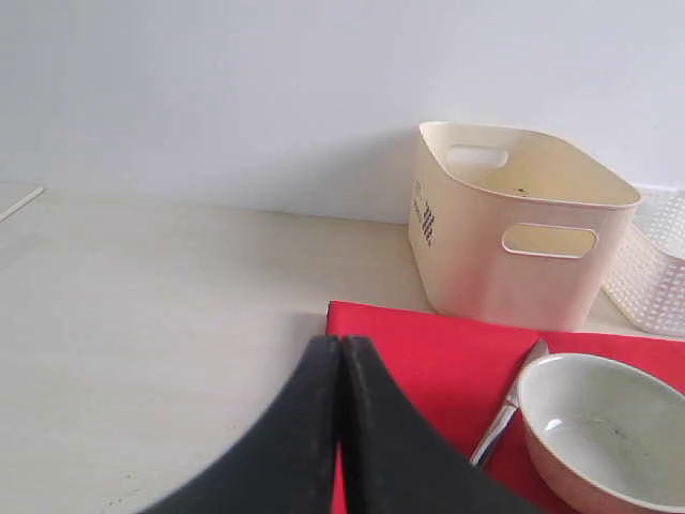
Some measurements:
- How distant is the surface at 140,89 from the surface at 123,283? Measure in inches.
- 9.8in.
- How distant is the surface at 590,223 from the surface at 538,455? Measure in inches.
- 8.2in.
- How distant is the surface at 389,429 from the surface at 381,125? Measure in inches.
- 23.2in.
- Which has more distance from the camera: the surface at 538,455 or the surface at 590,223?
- The surface at 590,223.
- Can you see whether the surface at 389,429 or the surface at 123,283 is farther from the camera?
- The surface at 123,283.
